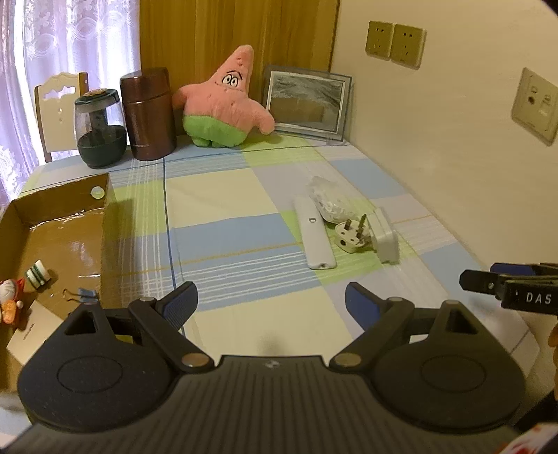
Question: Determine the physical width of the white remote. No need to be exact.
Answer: 4 centimeters

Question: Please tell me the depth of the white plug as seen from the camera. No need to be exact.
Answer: 35 centimeters

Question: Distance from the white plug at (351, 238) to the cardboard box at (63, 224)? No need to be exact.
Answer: 47 centimeters

